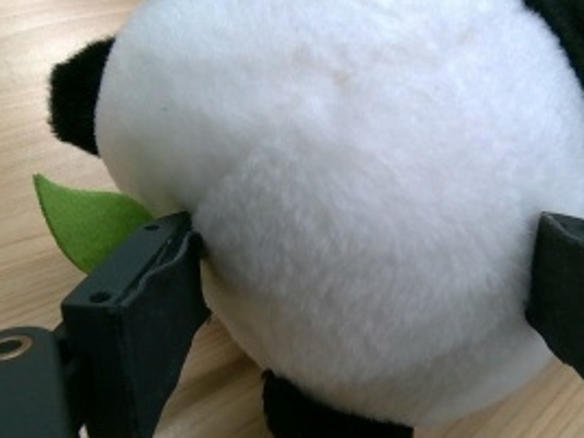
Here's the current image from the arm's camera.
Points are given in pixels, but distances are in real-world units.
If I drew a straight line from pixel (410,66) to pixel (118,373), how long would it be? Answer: 3.0 in.
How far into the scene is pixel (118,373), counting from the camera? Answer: 2.7 in.
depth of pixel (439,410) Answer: 4.4 in.
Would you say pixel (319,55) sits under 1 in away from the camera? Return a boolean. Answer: False
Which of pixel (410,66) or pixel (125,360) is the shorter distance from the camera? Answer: Pixel (125,360).
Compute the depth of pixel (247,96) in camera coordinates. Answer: 3.4 in.
